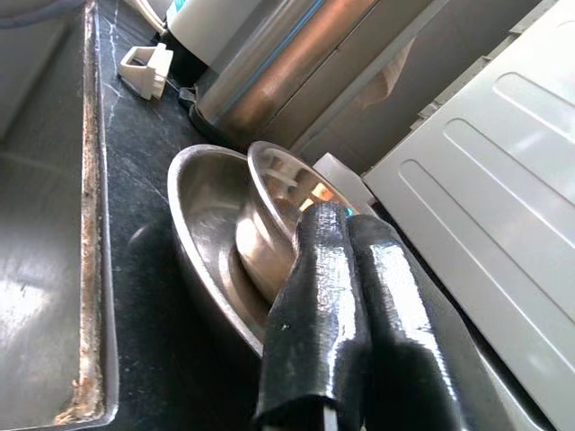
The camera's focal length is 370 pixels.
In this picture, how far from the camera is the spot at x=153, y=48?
about 323 millimeters

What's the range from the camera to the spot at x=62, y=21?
about 365 millimeters

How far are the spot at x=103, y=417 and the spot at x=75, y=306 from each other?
about 49 millimeters

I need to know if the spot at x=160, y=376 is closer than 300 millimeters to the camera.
yes

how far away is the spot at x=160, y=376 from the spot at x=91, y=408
about 22 millimeters

